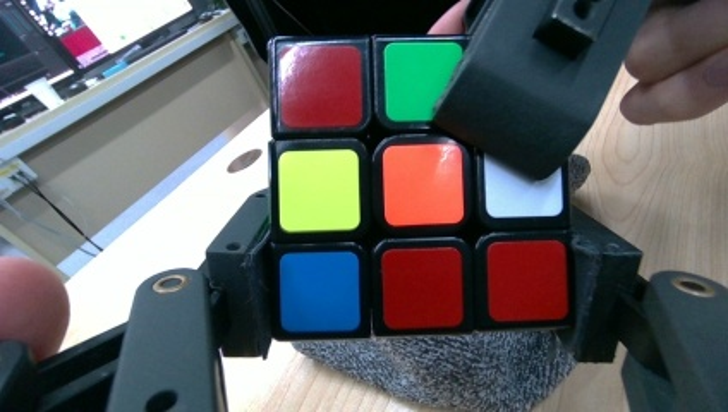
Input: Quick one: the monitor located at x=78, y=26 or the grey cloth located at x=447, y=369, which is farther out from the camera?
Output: The monitor, by depth.
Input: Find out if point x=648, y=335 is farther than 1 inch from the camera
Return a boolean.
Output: True
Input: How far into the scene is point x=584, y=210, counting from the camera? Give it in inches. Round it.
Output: Roughly 8 inches from the viewpoint.
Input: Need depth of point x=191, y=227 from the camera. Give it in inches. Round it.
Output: Looks like 15 inches.
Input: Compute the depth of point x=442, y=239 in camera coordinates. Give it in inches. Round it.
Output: Depth: 3 inches.
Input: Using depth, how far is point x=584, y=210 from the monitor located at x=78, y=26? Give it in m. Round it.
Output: 2.06 meters or so.
